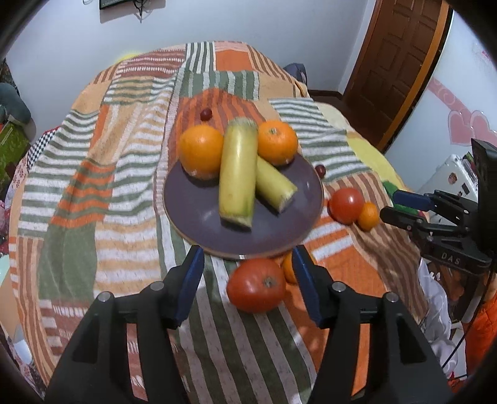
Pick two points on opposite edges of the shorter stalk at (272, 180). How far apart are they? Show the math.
Real size ≈ 3.4 cm
Endpoints: (260, 195), (280, 172)
Size in pixels = sqrt((280 - 260)^2 + (195 - 172)^2) = 30 px
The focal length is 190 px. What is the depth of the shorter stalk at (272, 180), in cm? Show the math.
Distance = focal length * real size / size in pixels = 190 * 3.4 / 30 = 21.5 cm
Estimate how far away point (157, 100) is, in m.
0.31
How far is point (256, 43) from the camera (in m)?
1.09
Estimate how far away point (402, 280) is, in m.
0.17
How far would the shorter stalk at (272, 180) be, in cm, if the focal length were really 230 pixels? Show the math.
Distance = focal length * real size / size in pixels = 230 * 3.4 / 30 = 26.1 cm
